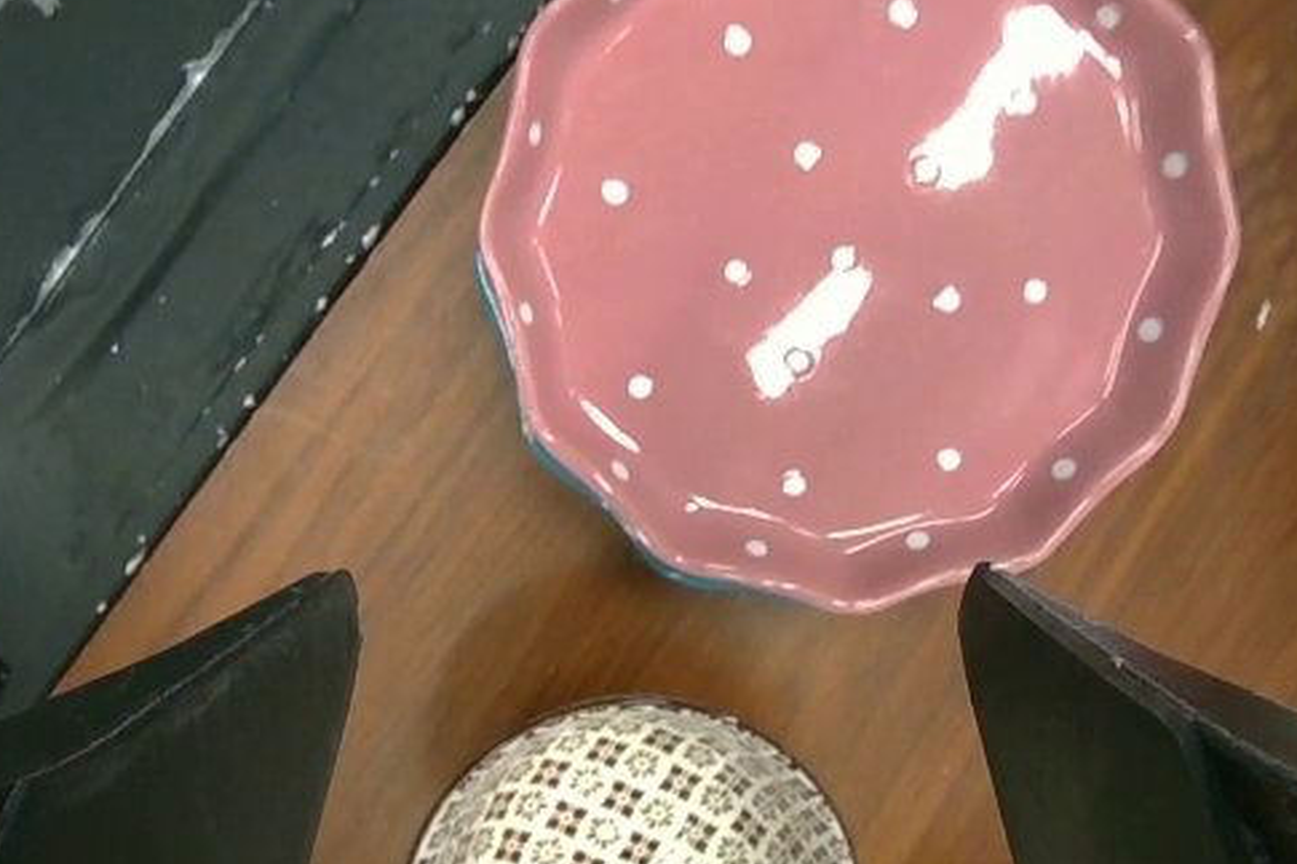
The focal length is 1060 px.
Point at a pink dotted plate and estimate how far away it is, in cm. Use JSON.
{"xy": [862, 242], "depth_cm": 28.4}
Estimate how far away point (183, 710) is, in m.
0.096
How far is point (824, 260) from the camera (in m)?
0.284
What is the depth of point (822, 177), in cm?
28.0
